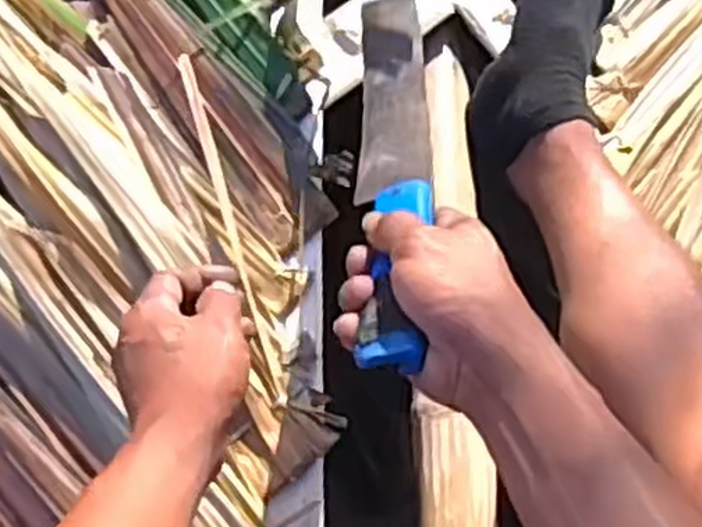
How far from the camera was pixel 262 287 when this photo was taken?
0.69 metres

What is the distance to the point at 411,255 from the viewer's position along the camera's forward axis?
435mm

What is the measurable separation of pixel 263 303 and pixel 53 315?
5.38 inches

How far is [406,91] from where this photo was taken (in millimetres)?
606

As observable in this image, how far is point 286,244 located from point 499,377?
0.33 metres

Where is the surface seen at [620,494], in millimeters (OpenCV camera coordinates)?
(102, 86, 353)

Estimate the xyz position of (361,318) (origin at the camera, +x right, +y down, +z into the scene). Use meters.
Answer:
(0.007, 0.026, 0.460)

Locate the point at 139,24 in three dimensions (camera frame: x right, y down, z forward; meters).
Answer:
(-0.167, -0.195, 0.778)

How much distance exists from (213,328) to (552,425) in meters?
0.20

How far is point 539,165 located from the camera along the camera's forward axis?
698 mm

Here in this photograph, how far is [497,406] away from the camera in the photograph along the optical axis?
0.40 m

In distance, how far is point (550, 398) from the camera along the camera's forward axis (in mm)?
386

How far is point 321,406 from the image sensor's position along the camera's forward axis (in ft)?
2.12

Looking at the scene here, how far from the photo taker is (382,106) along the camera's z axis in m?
0.60

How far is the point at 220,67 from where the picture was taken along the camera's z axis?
74.6 cm
